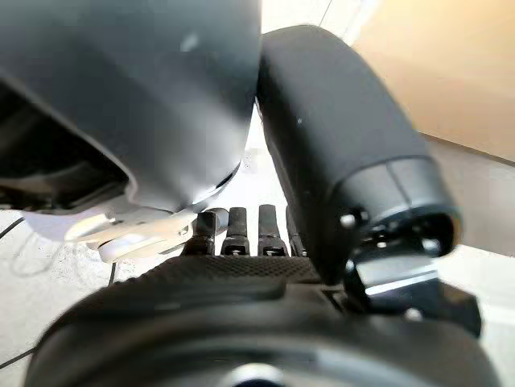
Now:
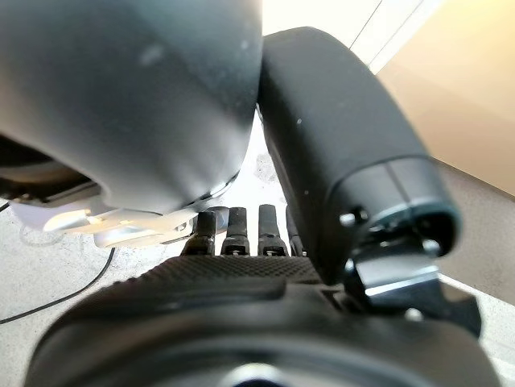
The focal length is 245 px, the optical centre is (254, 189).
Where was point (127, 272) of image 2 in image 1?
hidden
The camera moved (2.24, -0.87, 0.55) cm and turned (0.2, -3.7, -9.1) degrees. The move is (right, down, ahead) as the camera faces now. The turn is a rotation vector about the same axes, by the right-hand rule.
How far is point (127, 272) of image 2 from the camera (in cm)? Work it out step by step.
In image 1: hidden, so can't triangulate
Depth ≈ 59.8 cm
